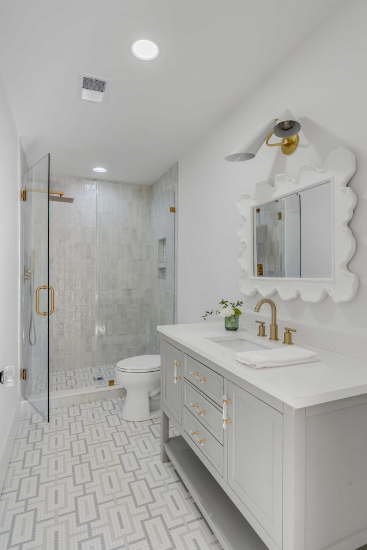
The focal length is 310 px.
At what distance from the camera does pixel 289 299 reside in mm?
1651

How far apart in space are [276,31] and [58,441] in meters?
2.88

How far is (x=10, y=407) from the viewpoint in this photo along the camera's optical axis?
2.26 metres

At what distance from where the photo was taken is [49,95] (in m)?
2.07

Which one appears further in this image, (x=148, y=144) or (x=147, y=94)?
(x=148, y=144)

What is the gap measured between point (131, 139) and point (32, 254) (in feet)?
4.40

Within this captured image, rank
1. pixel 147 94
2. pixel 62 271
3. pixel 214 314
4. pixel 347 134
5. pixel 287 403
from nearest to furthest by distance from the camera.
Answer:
pixel 287 403 → pixel 347 134 → pixel 147 94 → pixel 214 314 → pixel 62 271

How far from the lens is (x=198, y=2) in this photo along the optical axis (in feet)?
4.46

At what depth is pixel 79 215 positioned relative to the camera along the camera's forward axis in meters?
3.84

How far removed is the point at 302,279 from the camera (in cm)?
157

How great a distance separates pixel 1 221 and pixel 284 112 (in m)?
1.77

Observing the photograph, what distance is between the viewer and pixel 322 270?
145cm

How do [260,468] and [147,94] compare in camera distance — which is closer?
[260,468]

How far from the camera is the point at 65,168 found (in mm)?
3525

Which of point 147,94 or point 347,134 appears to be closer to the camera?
point 347,134

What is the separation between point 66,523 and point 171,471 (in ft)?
2.13

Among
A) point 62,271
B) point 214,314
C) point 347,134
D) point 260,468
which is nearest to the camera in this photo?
point 260,468

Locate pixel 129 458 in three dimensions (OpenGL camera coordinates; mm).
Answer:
(-358, -1212, -2053)

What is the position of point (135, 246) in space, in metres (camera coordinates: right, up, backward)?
(-0.51, 0.30, -3.27)

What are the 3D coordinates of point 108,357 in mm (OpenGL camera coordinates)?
(-764, -839, -3145)

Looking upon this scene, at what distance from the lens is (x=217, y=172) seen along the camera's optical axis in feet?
8.07

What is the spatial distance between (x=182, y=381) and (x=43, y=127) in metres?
2.26

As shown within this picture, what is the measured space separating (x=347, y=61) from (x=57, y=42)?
4.65ft
